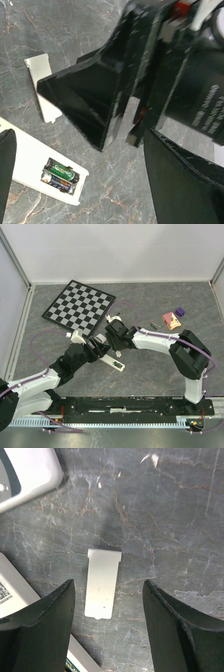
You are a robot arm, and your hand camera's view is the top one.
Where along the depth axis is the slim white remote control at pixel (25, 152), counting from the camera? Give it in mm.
Roughly 202 mm from the viewpoint.
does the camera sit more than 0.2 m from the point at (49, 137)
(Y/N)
Y
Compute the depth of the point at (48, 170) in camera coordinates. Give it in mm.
223 mm, roughly.
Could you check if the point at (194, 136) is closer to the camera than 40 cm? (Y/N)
N
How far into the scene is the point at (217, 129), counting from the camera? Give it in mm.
Maybe 161 mm.
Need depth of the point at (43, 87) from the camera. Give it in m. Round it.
Roughly 0.20 m.
